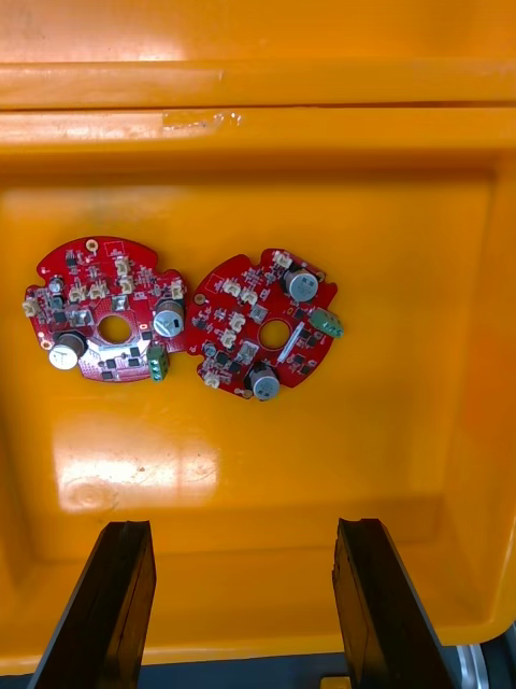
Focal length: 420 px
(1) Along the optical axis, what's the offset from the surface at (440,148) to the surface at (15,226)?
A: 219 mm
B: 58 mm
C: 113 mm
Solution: B
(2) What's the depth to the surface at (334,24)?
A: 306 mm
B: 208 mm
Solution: B
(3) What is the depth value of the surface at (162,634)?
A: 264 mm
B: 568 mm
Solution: A
